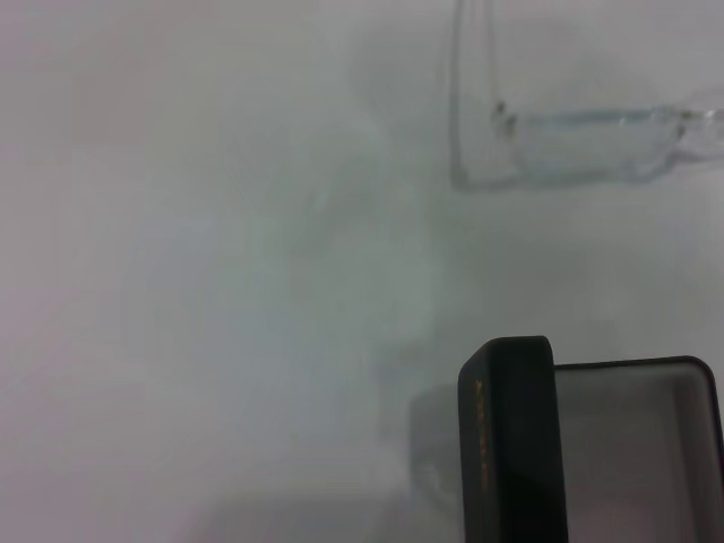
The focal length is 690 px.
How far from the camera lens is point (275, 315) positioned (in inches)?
11.82

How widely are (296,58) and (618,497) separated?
0.238 metres

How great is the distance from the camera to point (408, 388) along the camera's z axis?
27.9 centimetres

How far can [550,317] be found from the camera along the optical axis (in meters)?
0.275

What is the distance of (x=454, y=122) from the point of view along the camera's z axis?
0.309 m

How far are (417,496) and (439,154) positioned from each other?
145 millimetres

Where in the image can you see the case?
[509,447]

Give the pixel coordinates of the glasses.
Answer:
(566, 127)

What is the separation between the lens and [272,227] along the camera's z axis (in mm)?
313

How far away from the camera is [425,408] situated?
275mm

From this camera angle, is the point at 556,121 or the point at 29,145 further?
the point at 29,145

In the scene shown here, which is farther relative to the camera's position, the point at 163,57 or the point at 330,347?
the point at 163,57

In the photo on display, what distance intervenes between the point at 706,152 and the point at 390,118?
5.21 inches

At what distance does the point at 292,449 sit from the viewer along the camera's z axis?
0.282 meters

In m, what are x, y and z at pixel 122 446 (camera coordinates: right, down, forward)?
(-0.100, 0.074, 0.298)

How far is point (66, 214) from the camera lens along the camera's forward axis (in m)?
0.338

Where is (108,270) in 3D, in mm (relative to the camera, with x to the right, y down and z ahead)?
(-115, -2, 324)

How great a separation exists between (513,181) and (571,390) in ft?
0.300
